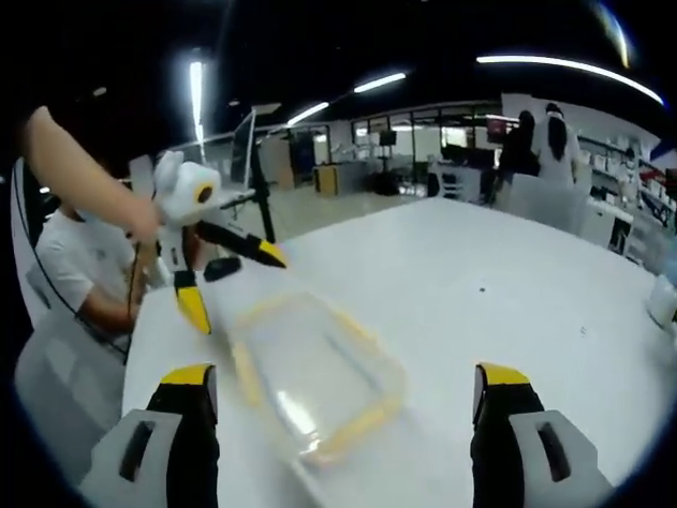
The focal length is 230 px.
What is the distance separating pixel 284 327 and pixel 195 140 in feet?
18.62

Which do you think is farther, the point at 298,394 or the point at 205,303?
the point at 205,303

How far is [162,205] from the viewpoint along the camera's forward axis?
0.20 metres

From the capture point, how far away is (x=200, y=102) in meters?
2.83

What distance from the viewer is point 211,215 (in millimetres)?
267

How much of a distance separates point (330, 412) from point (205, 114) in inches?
203.77

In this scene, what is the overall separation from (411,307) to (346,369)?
5.71 inches

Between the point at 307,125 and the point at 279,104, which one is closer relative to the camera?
the point at 279,104

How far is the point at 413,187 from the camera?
4.37 m

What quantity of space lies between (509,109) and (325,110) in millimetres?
4140

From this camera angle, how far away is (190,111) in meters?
3.09

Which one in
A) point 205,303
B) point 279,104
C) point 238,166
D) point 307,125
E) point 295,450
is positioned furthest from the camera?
point 307,125

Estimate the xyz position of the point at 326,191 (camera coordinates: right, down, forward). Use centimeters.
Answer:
(-25.8, -136.0, 479.5)

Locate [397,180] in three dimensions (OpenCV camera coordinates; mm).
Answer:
(1247, -1573, 4557)

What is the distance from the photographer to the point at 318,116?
4.67 metres

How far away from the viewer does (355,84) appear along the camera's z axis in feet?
12.50

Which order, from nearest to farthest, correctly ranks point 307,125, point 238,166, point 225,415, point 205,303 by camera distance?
point 225,415, point 205,303, point 238,166, point 307,125

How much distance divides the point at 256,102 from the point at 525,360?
17.180ft

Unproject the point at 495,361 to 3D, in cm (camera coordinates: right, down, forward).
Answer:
(18.8, 12.9, 20.3)

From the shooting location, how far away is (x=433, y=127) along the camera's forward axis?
13.507ft

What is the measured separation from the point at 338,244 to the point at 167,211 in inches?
16.70

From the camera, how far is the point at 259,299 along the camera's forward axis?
387 mm

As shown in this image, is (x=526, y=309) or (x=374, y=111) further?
(x=374, y=111)
